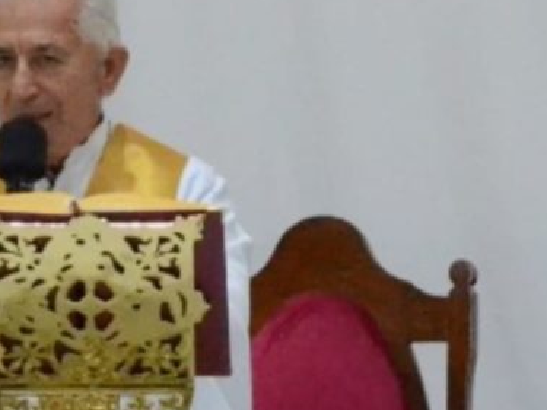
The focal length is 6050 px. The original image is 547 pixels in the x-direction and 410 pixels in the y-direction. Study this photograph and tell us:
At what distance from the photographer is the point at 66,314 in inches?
245

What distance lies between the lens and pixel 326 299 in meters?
9.34

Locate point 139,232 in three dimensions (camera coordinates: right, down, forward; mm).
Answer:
(-139, 29, 6277)

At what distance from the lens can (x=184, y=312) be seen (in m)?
6.26

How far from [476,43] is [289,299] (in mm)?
2692

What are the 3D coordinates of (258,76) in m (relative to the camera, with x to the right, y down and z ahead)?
(-0.03, -0.26, 12.24)

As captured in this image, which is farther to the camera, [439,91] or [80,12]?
[439,91]

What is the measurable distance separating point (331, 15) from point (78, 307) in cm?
599

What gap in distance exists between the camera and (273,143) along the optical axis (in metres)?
12.2

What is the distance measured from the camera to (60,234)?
20.5 ft

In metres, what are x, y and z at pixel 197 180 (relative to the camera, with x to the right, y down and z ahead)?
(-0.11, -0.04, 8.65)

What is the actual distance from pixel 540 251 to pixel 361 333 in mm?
2642

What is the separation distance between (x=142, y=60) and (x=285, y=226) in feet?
1.62

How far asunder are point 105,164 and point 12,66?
0.23 meters

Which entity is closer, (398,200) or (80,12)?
(80,12)

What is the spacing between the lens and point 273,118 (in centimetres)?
1221

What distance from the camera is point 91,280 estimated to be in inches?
245

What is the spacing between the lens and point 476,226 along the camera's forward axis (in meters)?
12.0

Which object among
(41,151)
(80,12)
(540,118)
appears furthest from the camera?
(540,118)

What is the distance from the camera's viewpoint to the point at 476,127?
1199 cm

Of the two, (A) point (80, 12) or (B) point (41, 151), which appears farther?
(A) point (80, 12)

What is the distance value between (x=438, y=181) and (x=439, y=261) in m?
0.16

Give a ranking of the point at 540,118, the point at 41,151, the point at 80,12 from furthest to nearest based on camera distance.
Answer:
the point at 540,118 → the point at 80,12 → the point at 41,151
